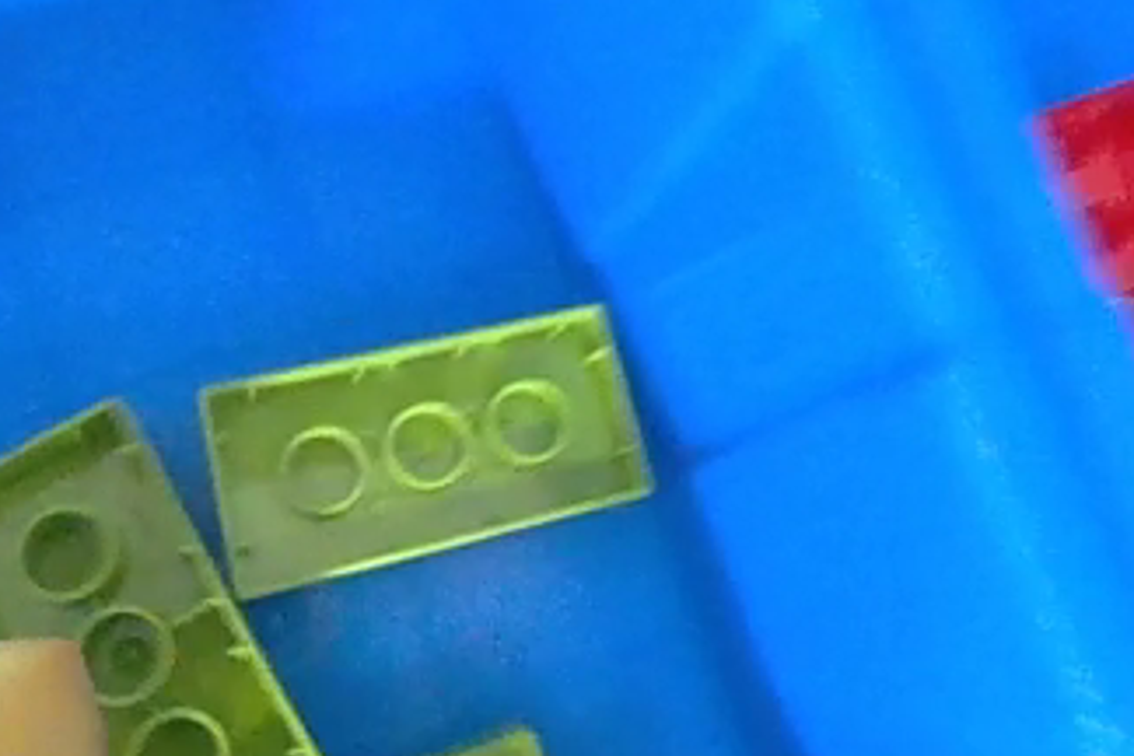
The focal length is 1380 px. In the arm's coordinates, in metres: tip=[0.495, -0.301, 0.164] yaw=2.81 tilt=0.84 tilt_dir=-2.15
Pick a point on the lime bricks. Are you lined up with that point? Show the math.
Lime bricks: at (425, 446)
Spot straight below the gripper: (434, 710)
Gap right in the picture ~ -0.004 m
Gap up in the picture ~ 0.039 m
Picture right, in the arm's axes = (cos(yaw), sin(yaw)) = (cos(2.81), sin(2.81)) = (-0.946, 0.326)
Picture up, in the arm's axes = (-sin(yaw), cos(yaw)) = (-0.326, -0.946)
Move = gap right * picture right + gap up * picture up = -0.004 * (-0.946, 0.326) + 0.039 * (-0.326, -0.946) = (-0.009, -0.038) m
New position = tip + move = (0.495, -0.301) + (-0.009, -0.038) = (0.486, -0.339) m
Length of the move = sqrt((-0.009)**2 + (-0.038)**2) = 0.039 m
Lined up (within 0.02 m)? 0.039 >= 0.02, so no
